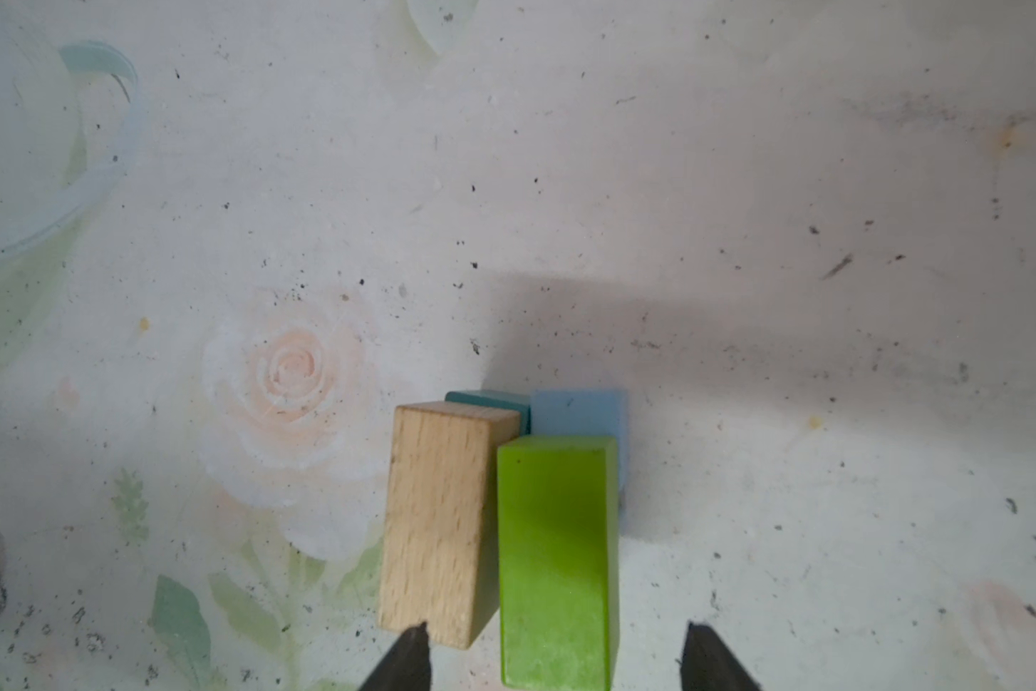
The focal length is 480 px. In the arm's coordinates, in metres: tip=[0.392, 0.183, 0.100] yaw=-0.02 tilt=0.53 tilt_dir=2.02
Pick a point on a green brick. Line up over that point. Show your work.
Green brick: at (558, 472)
Where the gripper would land: (583, 585)
Error right in the picture ≈ -0.007 m
Error up in the picture ≈ 0.027 m
Picture right, in the arm's axes = (cos(yaw), sin(yaw)) = (cos(-0.02), sin(-0.02)) = (1.000, -0.020)
Picture up, in the arm's axes = (-sin(yaw), cos(yaw)) = (0.020, 1.000)
Move = error right × picture right + error up × picture up = -0.007 × (1.000, -0.020) + 0.027 × (0.020, 1.000) = (-0.006, 0.027) m
Target = tip + move = (0.392, 0.183) + (-0.006, 0.027) = (0.386, 0.210) m
Distance to move = √((-0.006)² + 0.027²) = 0.028 m
Lined up to begin with (within 0.02 m)? 0.028 ≥ 0.02, so no
